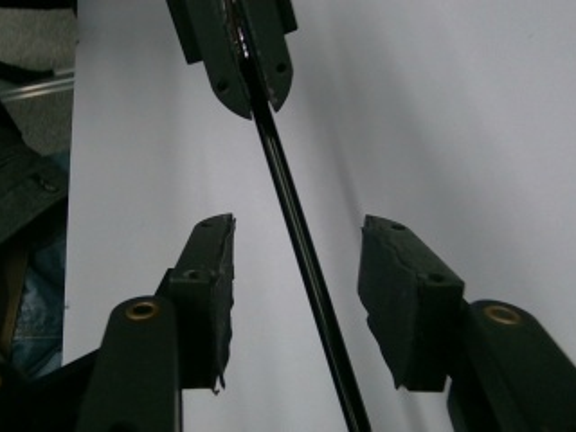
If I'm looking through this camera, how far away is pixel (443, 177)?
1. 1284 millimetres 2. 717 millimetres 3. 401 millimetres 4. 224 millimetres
4
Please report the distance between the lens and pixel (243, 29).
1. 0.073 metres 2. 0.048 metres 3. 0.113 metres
3
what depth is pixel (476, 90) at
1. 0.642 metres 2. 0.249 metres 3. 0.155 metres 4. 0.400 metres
2
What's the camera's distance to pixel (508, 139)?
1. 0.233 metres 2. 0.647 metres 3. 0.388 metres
1
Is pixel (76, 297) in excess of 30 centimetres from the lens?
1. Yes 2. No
2
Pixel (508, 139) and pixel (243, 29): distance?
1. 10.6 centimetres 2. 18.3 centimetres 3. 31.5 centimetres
2
